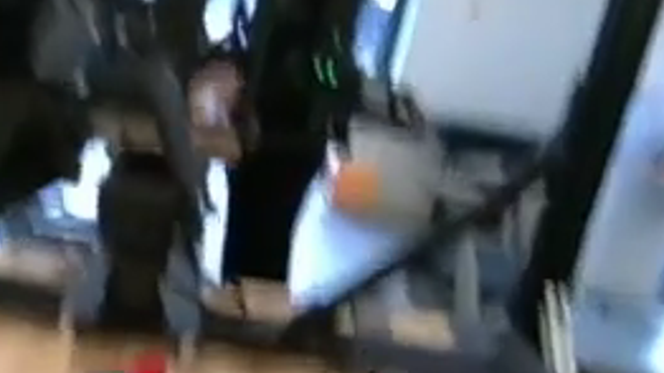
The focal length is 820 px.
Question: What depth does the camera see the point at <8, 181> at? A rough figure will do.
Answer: The point at <8, 181> sits about 31 centimeters away.

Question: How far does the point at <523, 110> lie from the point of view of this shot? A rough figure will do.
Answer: Approximately 453 centimeters.

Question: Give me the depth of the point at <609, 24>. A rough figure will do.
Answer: About 75 centimeters from the camera.

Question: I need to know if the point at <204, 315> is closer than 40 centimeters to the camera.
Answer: No

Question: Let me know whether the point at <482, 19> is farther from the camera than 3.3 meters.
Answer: Yes

